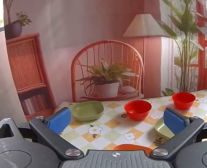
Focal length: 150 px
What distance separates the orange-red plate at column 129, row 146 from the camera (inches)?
The camera is 17.0 in from the orange-red plate at column 129, row 146.
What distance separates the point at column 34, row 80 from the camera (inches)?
The camera is 30.9 in from the point at column 34, row 80.
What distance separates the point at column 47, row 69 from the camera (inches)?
The camera is 30.4 in from the point at column 47, row 69.
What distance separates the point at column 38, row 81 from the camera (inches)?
The camera is 31.2 in from the point at column 38, row 81.
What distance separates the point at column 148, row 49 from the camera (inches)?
The camera is 31.2 in from the point at column 148, row 49.
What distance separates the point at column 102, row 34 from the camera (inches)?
The camera is 28.8 in from the point at column 102, row 34.
